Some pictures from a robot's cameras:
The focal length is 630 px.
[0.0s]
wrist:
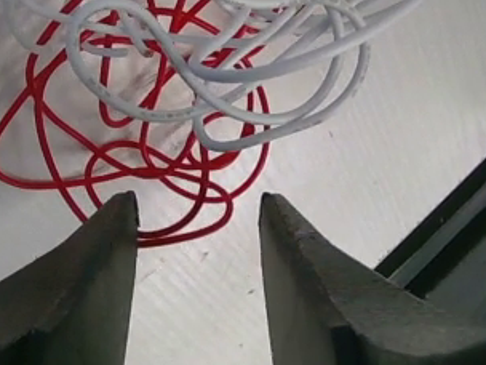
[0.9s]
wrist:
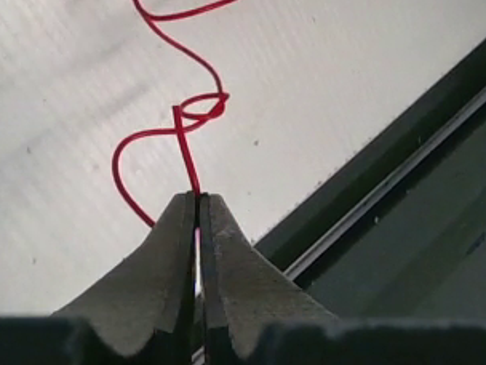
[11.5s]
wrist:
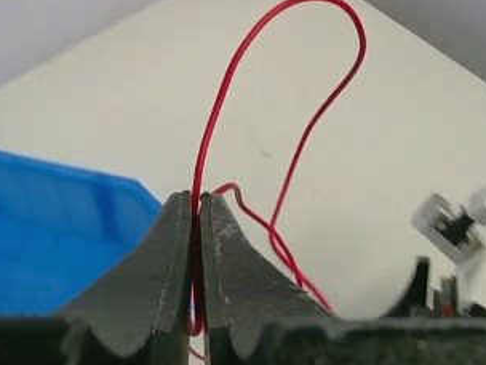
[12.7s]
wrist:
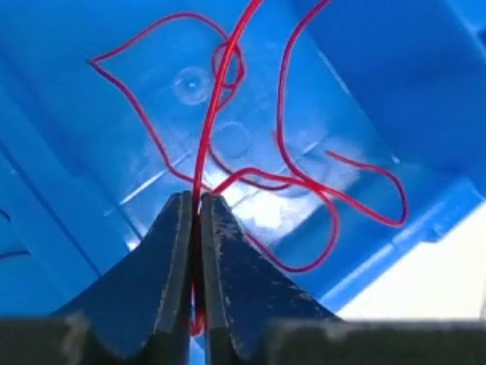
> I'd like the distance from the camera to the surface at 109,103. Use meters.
~0.286 m.
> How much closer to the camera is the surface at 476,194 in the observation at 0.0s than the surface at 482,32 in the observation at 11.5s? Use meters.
0.536 m.
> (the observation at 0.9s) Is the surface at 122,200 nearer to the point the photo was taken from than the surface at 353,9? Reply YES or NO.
YES.
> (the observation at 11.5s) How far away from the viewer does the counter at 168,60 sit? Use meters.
~0.787 m.
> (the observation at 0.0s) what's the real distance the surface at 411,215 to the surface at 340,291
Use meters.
~0.185 m.
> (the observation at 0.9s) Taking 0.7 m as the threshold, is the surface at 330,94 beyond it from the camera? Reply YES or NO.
NO.
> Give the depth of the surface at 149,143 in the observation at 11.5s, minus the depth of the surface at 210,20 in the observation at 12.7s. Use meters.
0.419 m.
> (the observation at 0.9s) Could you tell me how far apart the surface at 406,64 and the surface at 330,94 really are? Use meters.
~0.051 m.
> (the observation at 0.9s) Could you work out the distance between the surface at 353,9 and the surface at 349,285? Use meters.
~0.141 m.
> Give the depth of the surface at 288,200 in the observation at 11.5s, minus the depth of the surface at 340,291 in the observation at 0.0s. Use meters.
0.596 m.
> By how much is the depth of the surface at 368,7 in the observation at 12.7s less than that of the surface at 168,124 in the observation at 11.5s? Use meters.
0.483 m.
